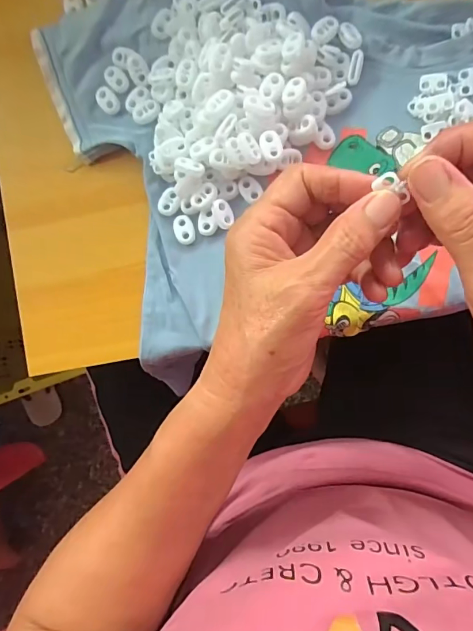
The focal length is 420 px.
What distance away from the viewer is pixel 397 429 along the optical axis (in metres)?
0.483

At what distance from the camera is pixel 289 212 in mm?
211

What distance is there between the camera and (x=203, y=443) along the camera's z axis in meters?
0.220

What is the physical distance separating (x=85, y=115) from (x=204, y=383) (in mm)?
248

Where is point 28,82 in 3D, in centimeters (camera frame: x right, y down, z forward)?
(-17.6, -19.7, 35.5)

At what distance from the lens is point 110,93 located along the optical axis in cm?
32.8

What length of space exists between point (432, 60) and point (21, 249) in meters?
0.343

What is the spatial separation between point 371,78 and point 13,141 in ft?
0.955

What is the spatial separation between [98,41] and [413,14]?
23.7cm

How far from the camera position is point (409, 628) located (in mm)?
180

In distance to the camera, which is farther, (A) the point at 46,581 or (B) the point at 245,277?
(A) the point at 46,581

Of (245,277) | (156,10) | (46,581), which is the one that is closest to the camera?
(245,277)

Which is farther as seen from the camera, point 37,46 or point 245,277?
point 37,46

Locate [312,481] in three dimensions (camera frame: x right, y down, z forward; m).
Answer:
(0.062, 0.136, 0.345)

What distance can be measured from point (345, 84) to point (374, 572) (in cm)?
31.7

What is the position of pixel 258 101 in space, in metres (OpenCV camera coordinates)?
(0.015, -0.147, 0.288)

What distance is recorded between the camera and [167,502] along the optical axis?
0.238 metres

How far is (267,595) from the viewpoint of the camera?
0.204 m

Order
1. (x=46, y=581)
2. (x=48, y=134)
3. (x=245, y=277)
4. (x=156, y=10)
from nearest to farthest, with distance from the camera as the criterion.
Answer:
(x=245, y=277) → (x=46, y=581) → (x=156, y=10) → (x=48, y=134)

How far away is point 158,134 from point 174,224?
0.223ft

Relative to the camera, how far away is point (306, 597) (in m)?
0.204

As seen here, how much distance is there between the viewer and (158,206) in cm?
32.1

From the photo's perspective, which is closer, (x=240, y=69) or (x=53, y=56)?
(x=240, y=69)
